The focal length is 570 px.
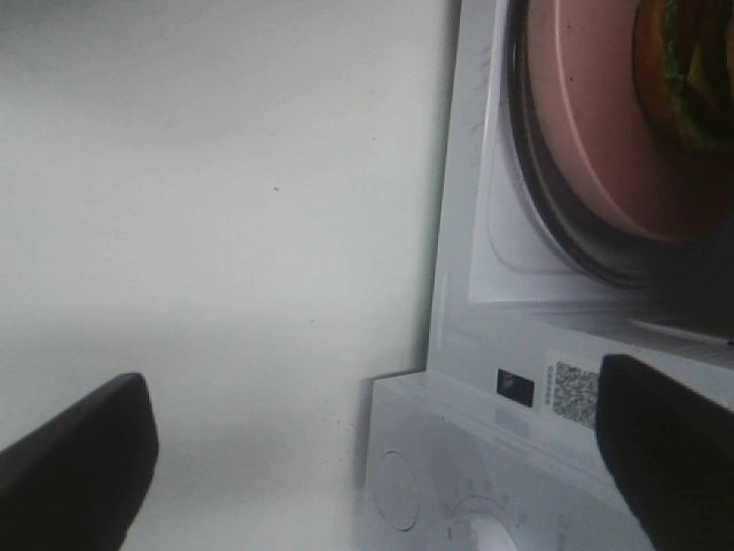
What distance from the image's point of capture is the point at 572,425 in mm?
222

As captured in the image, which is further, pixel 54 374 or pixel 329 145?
pixel 329 145

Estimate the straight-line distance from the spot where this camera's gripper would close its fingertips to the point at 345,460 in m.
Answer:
0.209

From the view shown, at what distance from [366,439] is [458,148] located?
16.4cm

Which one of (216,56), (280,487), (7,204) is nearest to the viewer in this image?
(7,204)

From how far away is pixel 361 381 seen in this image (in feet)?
1.009

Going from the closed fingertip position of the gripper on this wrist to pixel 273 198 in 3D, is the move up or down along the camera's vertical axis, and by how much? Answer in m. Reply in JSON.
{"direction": "up", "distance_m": 0.066}

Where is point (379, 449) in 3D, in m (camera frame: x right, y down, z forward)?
(0.005, 0.094, 0.277)

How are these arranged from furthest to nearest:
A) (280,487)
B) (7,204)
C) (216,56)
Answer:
(280,487) > (216,56) > (7,204)

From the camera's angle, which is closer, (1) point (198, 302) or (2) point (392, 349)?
(1) point (198, 302)

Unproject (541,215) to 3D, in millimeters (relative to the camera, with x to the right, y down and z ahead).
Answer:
(91, -21, 301)

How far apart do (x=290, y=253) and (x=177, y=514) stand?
129 millimetres

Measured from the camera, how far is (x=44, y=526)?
0.270 feet

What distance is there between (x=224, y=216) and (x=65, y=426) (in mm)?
171

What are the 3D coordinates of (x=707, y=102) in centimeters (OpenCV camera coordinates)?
(17.2, -7.7, 29.5)

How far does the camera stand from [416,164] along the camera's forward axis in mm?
308

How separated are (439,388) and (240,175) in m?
0.137

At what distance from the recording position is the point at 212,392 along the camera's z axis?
10.36 inches

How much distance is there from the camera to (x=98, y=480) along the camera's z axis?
0.097 metres

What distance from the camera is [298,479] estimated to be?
29.7 centimetres

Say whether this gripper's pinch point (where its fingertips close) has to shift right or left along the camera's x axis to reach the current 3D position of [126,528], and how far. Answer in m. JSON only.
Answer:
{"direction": "left", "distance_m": 0.050}

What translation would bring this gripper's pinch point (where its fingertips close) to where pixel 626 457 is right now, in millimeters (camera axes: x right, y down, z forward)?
(45, 0, -4)

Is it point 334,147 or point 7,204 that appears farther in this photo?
point 334,147

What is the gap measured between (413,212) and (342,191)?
4.5 cm

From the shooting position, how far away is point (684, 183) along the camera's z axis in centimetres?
33.3

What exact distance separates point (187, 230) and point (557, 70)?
0.580 ft

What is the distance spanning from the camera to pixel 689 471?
0.092 metres
